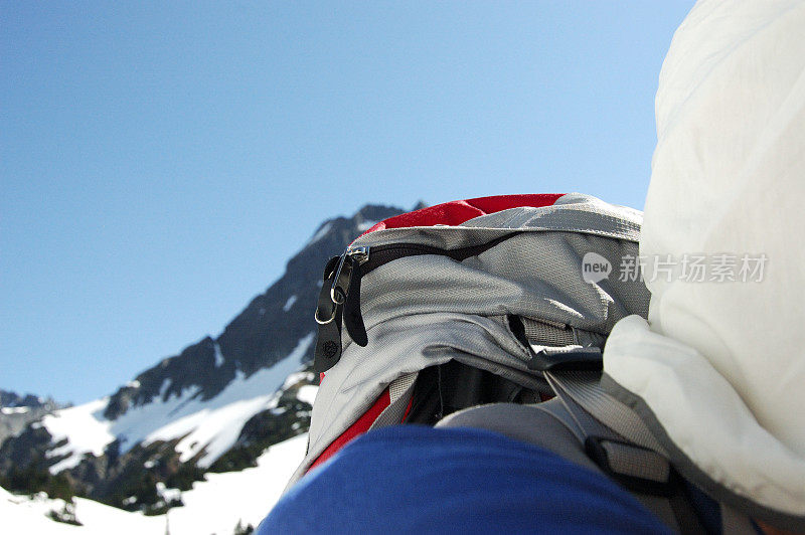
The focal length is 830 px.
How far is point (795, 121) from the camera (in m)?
0.375
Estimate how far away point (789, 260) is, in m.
0.375
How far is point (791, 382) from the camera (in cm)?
37.0
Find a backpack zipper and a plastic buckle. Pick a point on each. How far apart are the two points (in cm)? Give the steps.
Backpack zipper: at (350, 290), depth: about 60.6 cm
Plastic buckle: at (629, 479), depth: about 38.3 cm
Gap in the image plane: about 16.4 cm
Depth gap = 60.6 - 38.3 = 22.3 cm
Distance = sqrt(gap in the image plane^2 + depth gap^2) = sqrt(16.4^2 + 22.3^2) = 27.7 cm
